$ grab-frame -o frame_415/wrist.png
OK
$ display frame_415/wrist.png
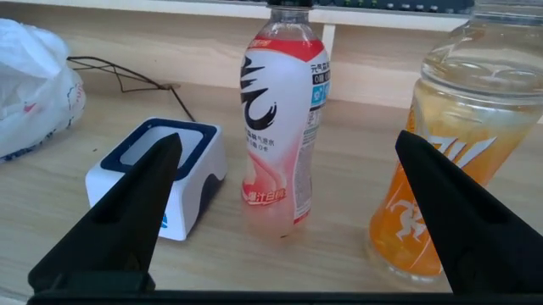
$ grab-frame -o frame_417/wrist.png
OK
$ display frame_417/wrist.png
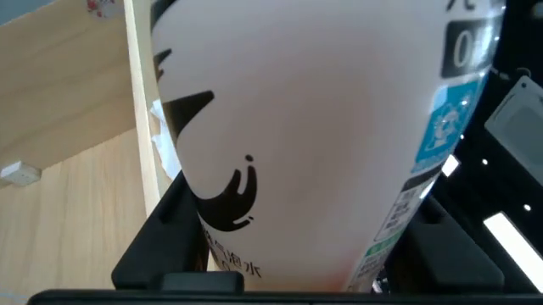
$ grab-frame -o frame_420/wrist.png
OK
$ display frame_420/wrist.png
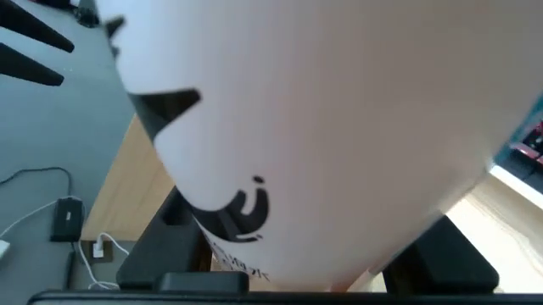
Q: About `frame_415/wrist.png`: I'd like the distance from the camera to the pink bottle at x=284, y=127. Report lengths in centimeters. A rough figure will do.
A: It's about 19 centimeters away.
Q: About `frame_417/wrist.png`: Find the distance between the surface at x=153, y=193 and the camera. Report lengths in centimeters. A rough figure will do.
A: It's 30 centimeters away.
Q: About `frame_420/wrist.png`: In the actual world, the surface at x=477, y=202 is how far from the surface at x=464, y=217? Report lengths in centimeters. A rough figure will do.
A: My estimate is 4 centimeters.
